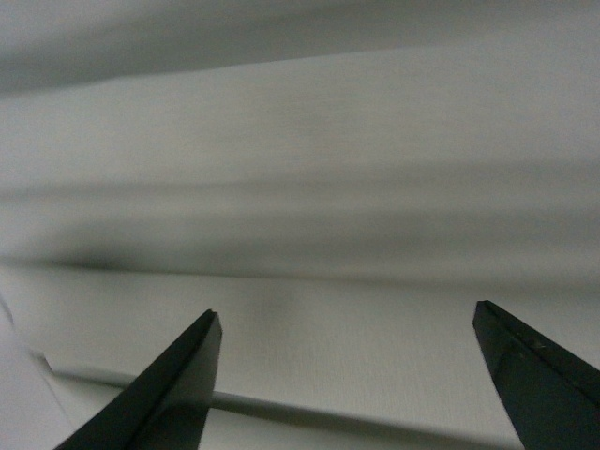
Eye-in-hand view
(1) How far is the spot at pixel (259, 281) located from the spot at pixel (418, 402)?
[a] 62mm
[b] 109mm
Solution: [b] 109mm
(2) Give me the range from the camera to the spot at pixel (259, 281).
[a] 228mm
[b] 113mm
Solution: [a] 228mm
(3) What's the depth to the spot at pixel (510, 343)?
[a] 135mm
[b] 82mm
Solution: [b] 82mm
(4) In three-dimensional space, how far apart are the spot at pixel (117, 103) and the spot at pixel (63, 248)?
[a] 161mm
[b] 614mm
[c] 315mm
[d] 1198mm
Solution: [a] 161mm
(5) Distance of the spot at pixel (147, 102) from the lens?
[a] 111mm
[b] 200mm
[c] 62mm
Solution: [b] 200mm
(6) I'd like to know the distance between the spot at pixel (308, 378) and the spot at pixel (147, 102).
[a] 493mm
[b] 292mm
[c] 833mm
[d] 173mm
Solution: [d] 173mm
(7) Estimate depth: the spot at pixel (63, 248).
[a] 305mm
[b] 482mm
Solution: [a] 305mm
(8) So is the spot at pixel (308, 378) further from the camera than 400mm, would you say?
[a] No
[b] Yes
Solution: [a] No
